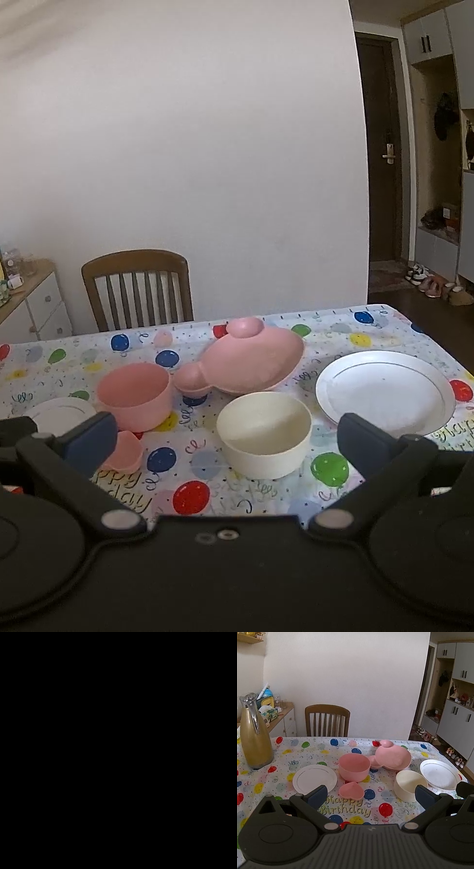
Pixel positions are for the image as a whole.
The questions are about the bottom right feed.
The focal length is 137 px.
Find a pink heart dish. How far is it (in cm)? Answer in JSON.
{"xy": [351, 790], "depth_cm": 40.7}
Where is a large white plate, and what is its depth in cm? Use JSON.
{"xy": [439, 774], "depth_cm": 56.6}
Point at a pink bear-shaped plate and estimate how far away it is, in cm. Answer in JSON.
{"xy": [392, 758], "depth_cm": 62.6}
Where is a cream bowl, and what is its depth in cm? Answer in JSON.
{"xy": [410, 784], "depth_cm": 47.0}
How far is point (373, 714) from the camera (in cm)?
137.3
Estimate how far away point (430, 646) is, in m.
2.246
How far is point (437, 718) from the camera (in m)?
2.664
